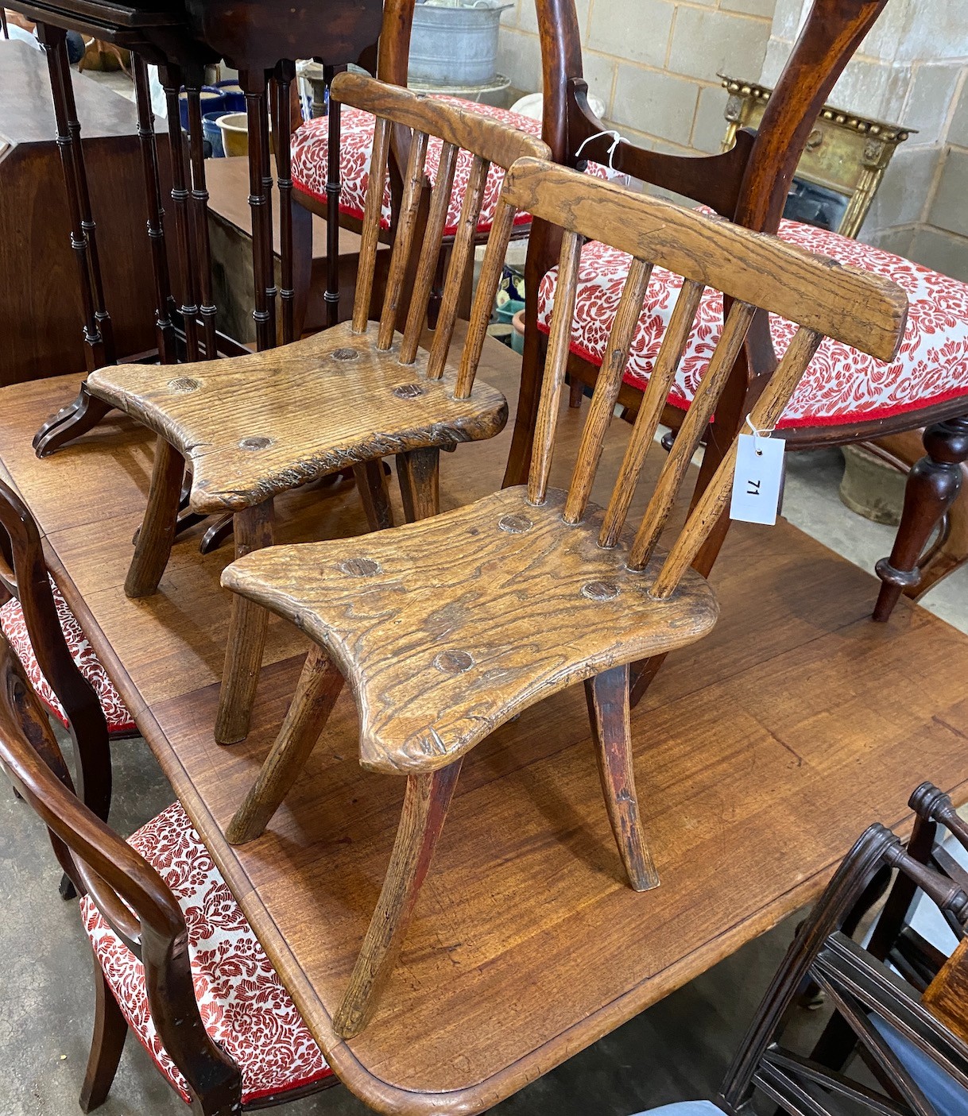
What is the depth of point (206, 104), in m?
3.475
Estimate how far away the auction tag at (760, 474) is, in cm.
97.5
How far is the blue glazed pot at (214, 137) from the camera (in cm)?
340.8
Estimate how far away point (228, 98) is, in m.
3.559
